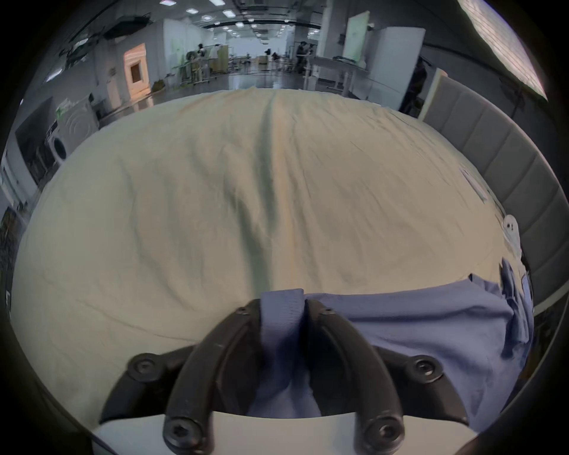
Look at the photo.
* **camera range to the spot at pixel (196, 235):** 14.0 centimeters
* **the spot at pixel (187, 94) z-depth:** 249.5 centimeters
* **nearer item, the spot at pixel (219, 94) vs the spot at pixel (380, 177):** the spot at pixel (380, 177)
